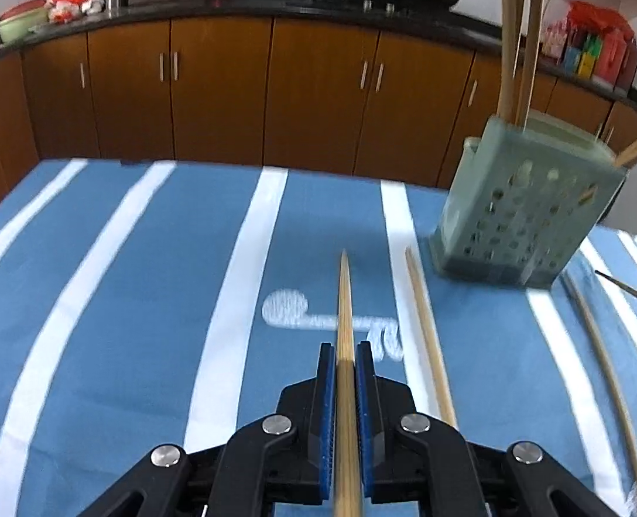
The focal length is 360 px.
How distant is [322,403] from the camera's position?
0.281ft

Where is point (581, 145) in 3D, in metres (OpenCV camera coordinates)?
(0.228, -0.101, 0.243)

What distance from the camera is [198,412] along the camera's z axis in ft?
0.615

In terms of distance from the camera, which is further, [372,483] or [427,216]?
[427,216]

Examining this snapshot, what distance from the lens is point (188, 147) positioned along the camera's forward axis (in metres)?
1.374

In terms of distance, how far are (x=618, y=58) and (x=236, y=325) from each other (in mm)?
2119

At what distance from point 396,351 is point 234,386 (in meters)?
0.109

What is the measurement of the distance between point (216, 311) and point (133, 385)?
3.12 inches

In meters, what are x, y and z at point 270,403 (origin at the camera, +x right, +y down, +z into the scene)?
(-0.029, 0.084, 0.199)

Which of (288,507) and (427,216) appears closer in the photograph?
(288,507)

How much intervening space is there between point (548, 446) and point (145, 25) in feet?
4.949

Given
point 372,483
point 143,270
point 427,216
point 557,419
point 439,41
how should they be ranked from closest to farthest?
point 372,483
point 557,419
point 143,270
point 427,216
point 439,41

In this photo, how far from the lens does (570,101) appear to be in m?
1.204

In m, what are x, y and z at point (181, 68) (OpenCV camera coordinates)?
(-0.520, -0.703, 1.146)

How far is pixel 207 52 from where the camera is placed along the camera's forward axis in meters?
1.115

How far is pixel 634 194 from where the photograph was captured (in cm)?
139.1

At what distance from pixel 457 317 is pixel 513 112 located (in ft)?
0.519

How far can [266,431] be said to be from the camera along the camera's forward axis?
74 mm

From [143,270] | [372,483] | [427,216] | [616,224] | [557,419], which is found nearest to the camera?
[372,483]

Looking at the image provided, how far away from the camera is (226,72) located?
3.851 ft

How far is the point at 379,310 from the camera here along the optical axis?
0.262 metres

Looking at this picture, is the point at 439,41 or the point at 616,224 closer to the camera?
the point at 439,41

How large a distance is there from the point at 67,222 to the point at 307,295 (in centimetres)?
25.0
